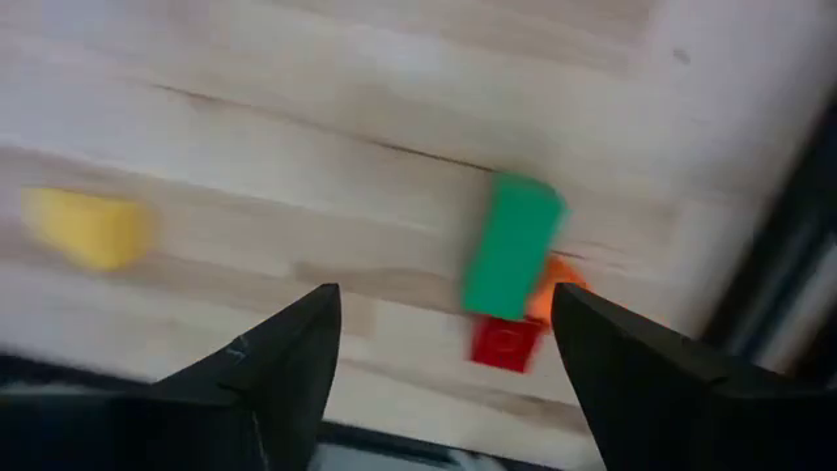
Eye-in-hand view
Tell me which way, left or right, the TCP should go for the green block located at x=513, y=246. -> right
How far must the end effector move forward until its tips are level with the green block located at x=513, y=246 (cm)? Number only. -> 7.6
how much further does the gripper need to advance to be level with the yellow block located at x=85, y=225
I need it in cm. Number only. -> 10.3
